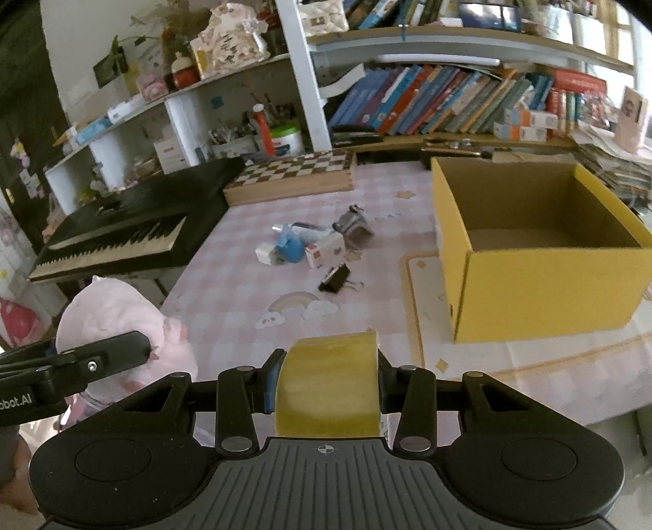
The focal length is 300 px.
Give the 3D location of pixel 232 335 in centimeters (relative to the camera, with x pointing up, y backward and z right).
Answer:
(-6.6, -36.2, -11.8)

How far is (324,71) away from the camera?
76.8 cm

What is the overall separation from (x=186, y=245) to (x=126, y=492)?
1.877 feet

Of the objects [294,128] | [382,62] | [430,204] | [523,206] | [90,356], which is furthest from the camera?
[294,128]

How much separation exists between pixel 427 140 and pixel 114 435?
70.5 centimetres

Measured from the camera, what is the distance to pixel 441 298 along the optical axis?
0.340 meters

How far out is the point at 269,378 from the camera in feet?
0.310

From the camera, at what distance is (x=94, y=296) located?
147 mm

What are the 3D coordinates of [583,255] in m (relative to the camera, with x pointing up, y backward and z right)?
(0.022, -0.189, 0.215)

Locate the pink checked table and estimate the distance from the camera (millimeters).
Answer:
(228, 294), 423 millimeters

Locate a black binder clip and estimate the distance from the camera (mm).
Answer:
(336, 279), 385 mm

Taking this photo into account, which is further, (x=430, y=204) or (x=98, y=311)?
(x=430, y=204)

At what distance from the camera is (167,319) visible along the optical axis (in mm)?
161

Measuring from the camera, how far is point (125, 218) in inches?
27.82

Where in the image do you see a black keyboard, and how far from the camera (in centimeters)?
(122,232), 68.2 centimeters

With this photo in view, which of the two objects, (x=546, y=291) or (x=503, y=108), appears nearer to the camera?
(x=546, y=291)

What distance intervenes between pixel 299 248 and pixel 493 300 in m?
0.286

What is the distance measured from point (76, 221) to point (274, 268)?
980 millimetres

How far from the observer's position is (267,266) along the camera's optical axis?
1.487ft

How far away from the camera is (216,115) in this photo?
0.901 meters

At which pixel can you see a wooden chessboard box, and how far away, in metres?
[294, 177], 0.594 metres
